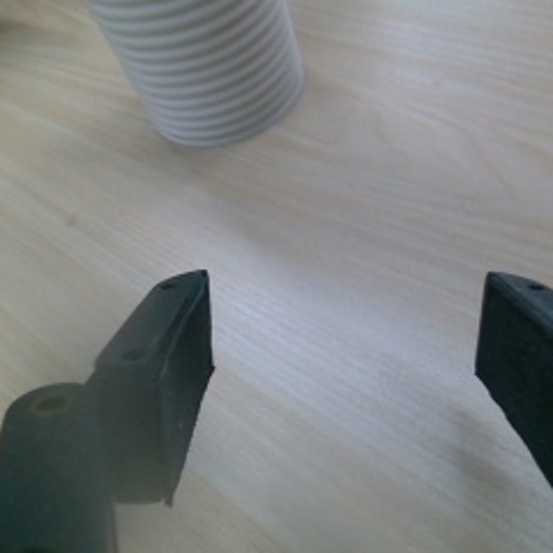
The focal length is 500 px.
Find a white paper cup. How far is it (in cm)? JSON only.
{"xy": [208, 56], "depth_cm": 17.6}
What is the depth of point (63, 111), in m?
0.253
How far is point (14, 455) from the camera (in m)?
0.056
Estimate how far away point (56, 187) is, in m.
0.221
